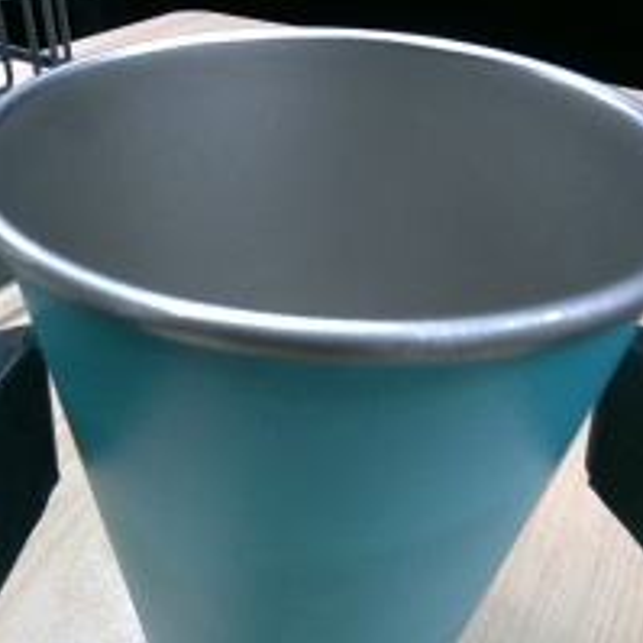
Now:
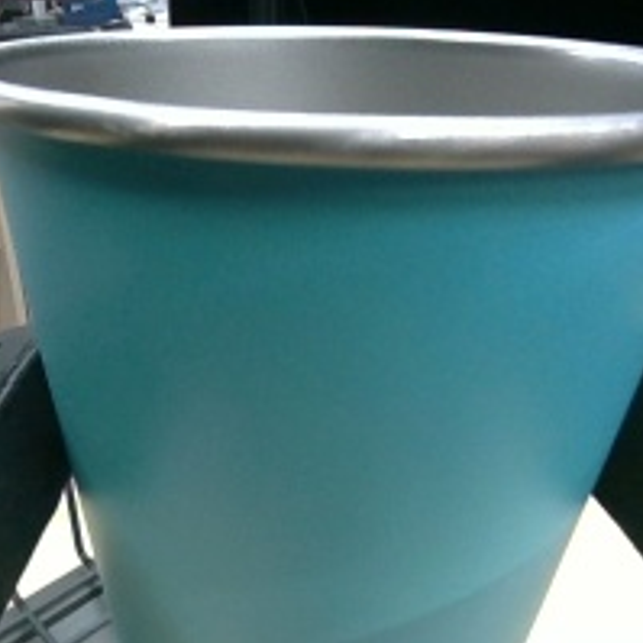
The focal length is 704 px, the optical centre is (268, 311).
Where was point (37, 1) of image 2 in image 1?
out of view
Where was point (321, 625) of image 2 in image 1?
out of view
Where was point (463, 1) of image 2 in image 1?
out of view
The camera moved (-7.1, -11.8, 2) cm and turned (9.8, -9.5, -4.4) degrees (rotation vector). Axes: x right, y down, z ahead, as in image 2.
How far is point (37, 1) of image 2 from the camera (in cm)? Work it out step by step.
Same point in image 1: out of view, so can't triangulate
Estimated depth ≈ 177.1 cm
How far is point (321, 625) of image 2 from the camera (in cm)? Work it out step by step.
Same point in image 1: out of view, so can't triangulate
Estimated depth ≈ 6.9 cm
